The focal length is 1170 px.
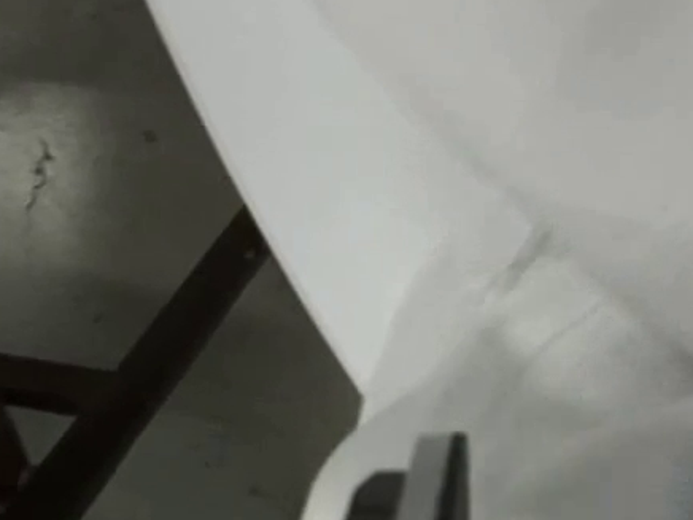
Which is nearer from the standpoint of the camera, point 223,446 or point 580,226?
point 580,226

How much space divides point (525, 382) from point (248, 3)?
9.0 centimetres

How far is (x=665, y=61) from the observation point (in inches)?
7.20

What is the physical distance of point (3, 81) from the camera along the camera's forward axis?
129.8 centimetres

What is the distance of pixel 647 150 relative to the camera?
0.625 ft

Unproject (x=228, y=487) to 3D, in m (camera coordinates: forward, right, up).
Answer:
(1.434, -0.138, -0.274)

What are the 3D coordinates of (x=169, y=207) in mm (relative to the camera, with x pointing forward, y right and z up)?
(1288, -180, 53)

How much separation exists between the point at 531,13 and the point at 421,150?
0.05 m

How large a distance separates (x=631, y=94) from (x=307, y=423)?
46.11 inches

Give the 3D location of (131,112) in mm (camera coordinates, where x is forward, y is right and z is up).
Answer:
(1252, -210, 147)

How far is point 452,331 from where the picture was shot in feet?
0.74

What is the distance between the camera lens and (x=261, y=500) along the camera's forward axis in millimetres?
1421

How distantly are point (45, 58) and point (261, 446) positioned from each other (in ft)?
1.56

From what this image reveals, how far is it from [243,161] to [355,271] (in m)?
0.03

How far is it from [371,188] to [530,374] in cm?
5.1

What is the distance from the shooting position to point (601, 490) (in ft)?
0.61

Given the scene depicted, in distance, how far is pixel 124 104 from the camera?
1.25m

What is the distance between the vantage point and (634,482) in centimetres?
18.3

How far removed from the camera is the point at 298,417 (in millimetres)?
1338
